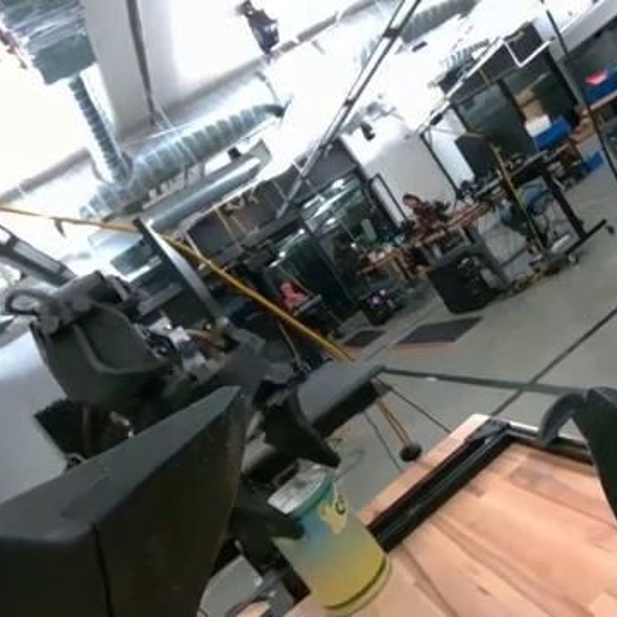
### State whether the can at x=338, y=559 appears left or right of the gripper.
left

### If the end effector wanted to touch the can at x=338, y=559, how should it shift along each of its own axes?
Left: 3.6 cm, down: 27.2 cm and forward: 23.8 cm.

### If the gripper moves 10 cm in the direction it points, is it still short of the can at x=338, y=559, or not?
Yes.

